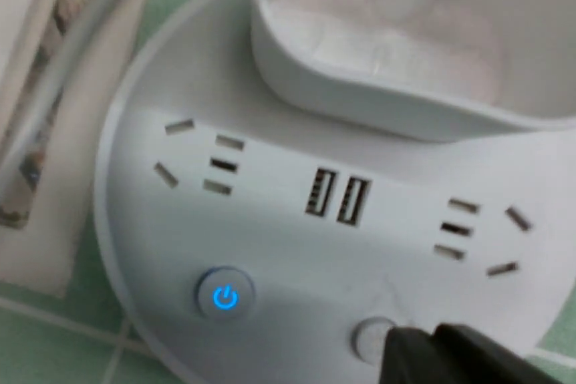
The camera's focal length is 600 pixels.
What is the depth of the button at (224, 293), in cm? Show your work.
True span: about 1.6 cm
Edges: (196, 293), (254, 293)
Apparent span = 254 - 196 = 58 px
Depth = focal length * true span / apparent span = 600 * 1.6 / 58 = 16.6 cm
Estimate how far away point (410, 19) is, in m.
0.166
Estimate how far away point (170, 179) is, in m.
0.165
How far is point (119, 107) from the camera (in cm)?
16.7
